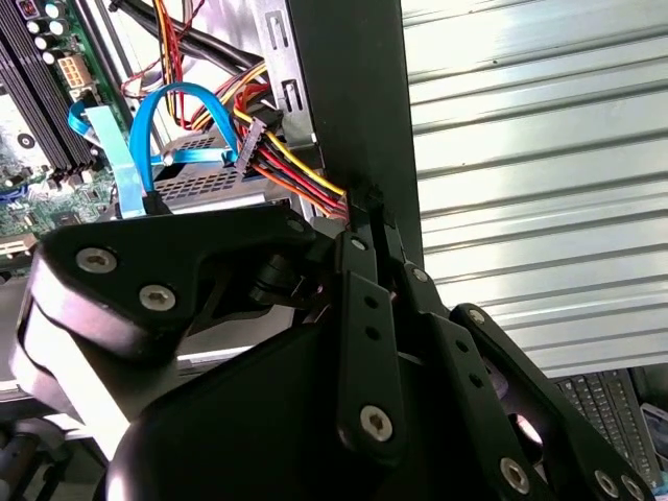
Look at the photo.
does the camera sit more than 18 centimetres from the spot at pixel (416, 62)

Yes

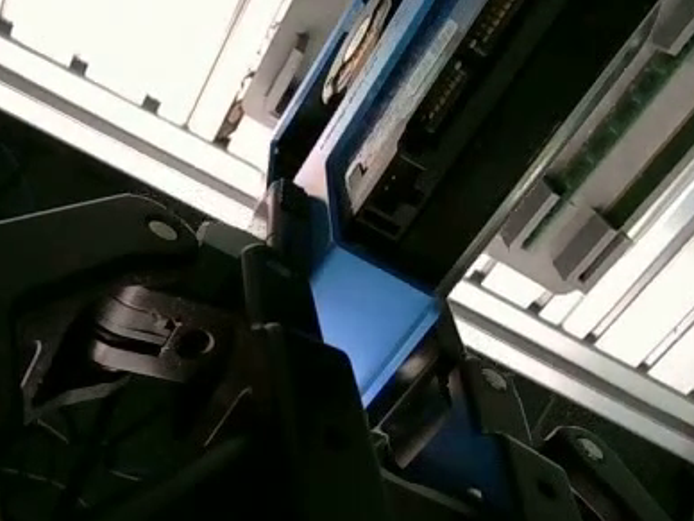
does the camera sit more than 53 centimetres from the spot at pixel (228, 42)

No

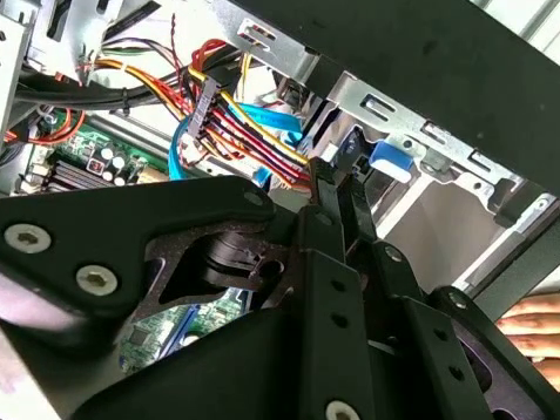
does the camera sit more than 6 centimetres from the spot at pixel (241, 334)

Yes

